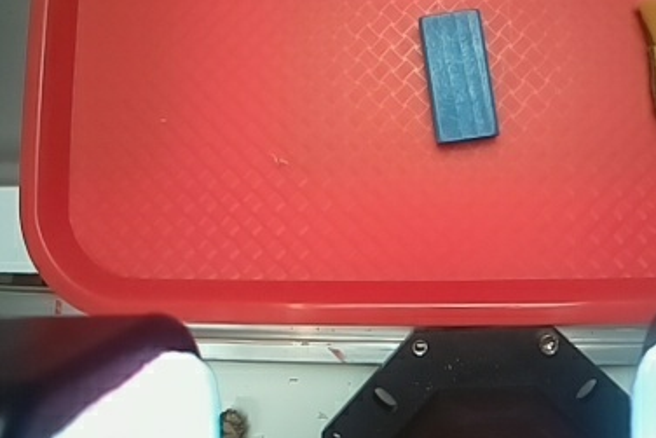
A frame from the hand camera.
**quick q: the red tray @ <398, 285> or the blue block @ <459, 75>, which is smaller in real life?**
blue block

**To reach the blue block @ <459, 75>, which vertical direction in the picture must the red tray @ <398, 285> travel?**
up

